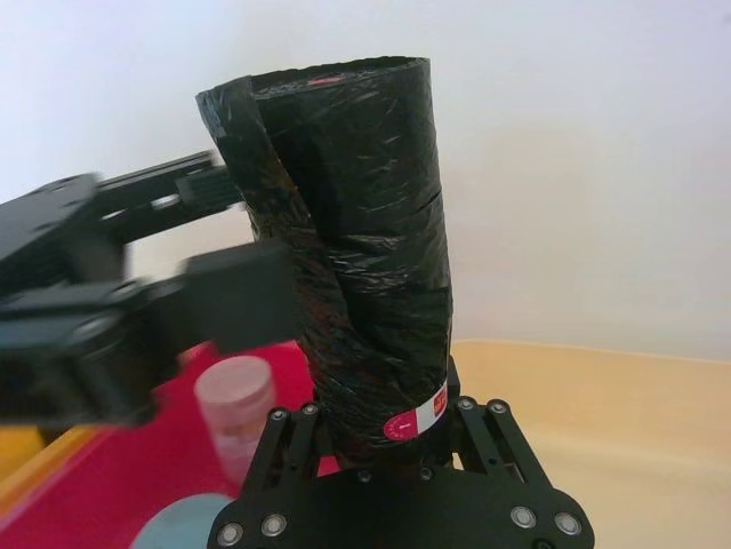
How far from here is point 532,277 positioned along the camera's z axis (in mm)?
374

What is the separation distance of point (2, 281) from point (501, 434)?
12.9 centimetres

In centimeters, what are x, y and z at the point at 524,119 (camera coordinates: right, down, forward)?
(11.1, -10.9, 31.6)

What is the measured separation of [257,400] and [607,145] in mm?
291

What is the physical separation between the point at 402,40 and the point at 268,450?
29.3cm

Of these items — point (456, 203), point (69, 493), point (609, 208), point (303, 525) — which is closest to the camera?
point (303, 525)

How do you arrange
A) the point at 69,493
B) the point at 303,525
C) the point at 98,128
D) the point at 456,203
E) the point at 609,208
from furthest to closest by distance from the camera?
the point at 98,128 > the point at 456,203 > the point at 609,208 > the point at 69,493 > the point at 303,525

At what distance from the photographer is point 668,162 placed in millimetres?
298

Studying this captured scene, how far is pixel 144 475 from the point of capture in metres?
0.310

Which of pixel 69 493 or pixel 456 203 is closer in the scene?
pixel 69 493

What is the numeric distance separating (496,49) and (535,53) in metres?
0.025

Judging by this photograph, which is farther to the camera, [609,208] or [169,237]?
[169,237]

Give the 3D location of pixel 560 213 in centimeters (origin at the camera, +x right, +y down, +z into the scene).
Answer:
(14.7, -4.6, 34.1)

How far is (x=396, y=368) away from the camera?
4.29 inches

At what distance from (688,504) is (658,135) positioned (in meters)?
0.240

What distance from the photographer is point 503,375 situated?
13.27 inches

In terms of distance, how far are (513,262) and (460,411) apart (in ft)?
0.840

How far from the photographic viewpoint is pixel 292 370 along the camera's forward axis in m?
0.358

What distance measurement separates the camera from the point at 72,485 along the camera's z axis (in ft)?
0.848

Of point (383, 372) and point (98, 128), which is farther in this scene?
point (98, 128)

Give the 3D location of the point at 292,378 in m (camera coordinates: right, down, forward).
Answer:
(-0.060, 0.083, 0.360)

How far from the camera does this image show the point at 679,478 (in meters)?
0.304

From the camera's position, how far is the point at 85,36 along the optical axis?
15.81 inches
